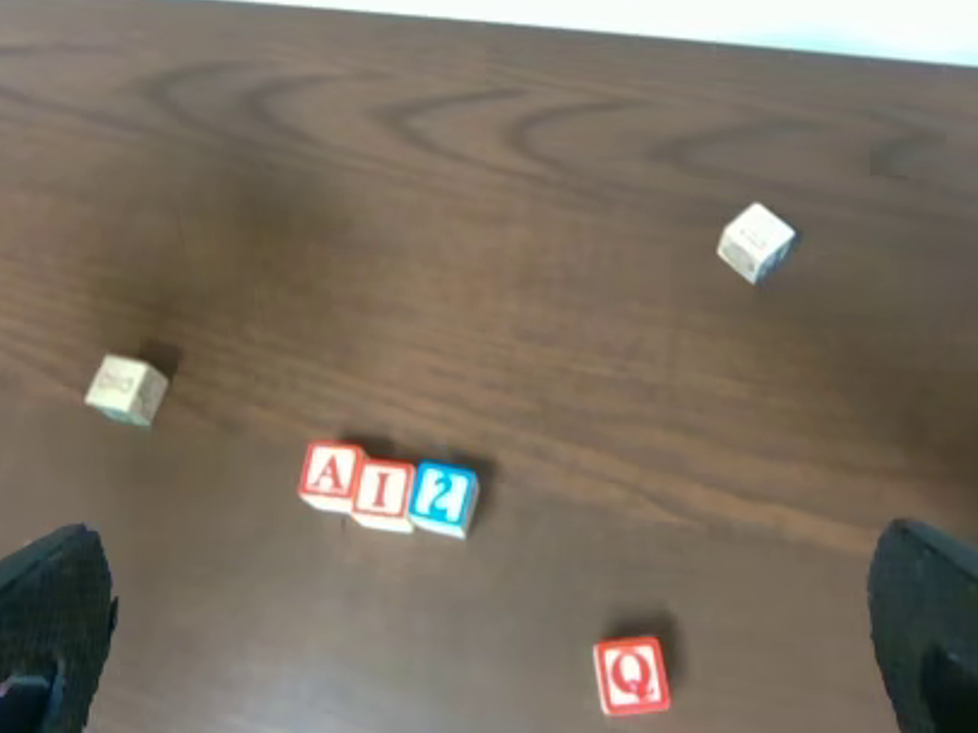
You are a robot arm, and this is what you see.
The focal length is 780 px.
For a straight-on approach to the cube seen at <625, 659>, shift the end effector 6.8 cm to the right and 23.5 cm down.
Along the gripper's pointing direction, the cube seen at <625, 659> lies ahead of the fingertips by 18.9 cm.
